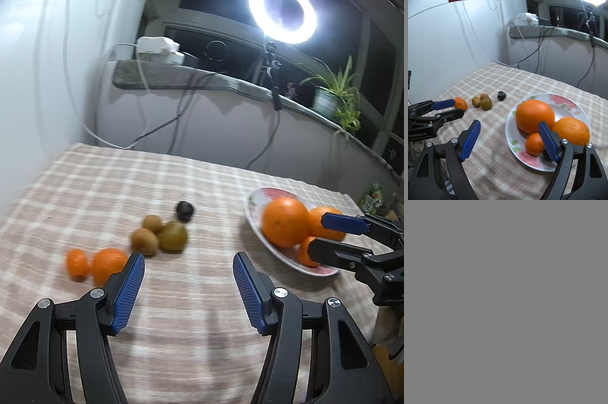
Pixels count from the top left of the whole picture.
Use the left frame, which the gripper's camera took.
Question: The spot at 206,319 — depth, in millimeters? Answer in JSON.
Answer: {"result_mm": 146}

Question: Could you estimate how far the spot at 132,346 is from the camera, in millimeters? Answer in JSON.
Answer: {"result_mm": 109}

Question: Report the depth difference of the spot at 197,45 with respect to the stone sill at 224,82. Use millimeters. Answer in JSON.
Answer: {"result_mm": 735}

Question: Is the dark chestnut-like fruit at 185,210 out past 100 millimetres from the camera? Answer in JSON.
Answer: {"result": true}

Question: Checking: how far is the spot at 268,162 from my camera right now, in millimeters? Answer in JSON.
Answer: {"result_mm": 592}

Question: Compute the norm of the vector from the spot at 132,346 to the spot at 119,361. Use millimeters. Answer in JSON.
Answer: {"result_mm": 18}

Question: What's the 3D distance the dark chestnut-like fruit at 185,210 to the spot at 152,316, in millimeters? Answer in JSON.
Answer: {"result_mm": 134}

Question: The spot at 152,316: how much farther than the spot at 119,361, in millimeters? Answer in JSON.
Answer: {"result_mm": 41}

